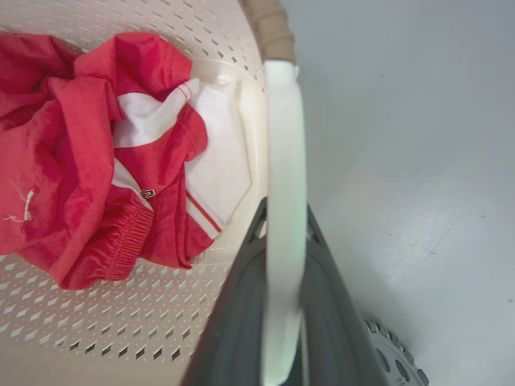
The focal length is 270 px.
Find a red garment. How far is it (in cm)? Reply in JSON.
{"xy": [31, 200], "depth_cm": 18.9}
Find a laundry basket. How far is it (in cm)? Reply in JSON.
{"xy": [26, 333], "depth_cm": 19.4}
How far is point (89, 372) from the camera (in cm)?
18.2
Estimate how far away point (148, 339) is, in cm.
21.1
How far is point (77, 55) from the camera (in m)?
0.22
